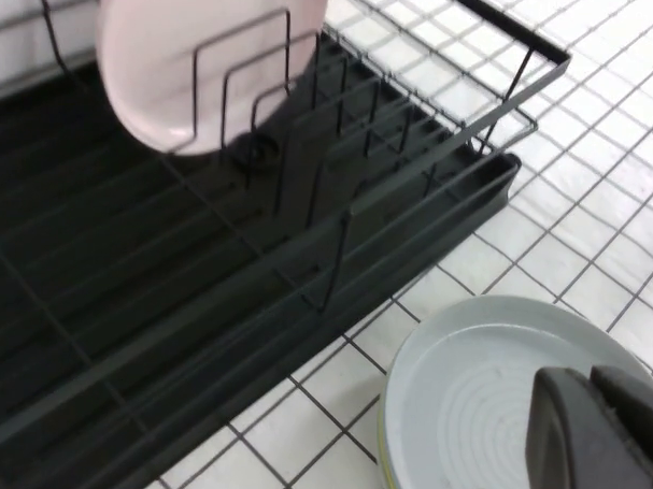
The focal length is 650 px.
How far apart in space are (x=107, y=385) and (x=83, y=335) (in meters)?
0.038

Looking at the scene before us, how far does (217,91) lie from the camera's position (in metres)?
0.461

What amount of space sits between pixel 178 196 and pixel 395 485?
0.258 meters

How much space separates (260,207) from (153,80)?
118 mm

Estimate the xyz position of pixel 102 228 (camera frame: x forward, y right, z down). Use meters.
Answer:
(0.446, -0.151, -0.011)

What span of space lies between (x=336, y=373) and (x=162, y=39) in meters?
0.233

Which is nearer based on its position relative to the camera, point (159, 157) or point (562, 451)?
point (562, 451)

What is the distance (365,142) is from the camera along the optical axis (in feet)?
1.785

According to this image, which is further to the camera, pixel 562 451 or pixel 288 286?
pixel 288 286

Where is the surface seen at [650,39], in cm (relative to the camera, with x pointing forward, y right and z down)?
(72.9, 35.9, -22.8)

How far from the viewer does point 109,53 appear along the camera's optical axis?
0.379 metres

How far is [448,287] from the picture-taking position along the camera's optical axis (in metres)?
0.472

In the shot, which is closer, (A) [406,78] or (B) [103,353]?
(B) [103,353]

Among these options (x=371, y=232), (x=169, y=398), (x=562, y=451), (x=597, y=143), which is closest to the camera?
(x=562, y=451)

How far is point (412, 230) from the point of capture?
485 mm

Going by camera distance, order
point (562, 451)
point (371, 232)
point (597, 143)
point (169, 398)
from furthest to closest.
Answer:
point (597, 143)
point (371, 232)
point (169, 398)
point (562, 451)

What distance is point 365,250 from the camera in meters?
0.465

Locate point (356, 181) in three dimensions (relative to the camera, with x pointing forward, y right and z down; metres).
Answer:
(0.516, 0.024, -0.050)

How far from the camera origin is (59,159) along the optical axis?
47.6 centimetres

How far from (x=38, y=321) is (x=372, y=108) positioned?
12.47 inches

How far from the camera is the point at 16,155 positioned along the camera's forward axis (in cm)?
47.0

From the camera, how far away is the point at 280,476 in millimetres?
368

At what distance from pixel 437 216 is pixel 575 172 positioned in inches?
6.05
